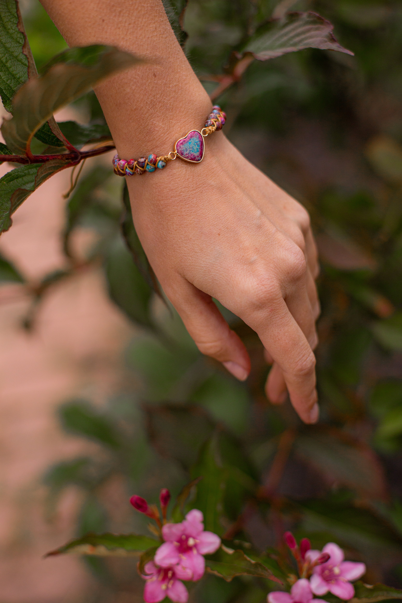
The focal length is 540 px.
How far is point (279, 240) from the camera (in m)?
0.289
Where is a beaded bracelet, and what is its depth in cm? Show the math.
Location: (181, 148)
Edge pixels: (117, 175), (225, 120)
Size in the image = √((225 - 117)² + (175 - 120)²) = 121 px
Actual size ≈ 6.2 cm
Depth = focal length × actual size / size in the image = 540 × 6.2 / 121 = 27.7 cm
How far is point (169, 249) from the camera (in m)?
0.292
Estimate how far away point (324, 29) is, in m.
0.300
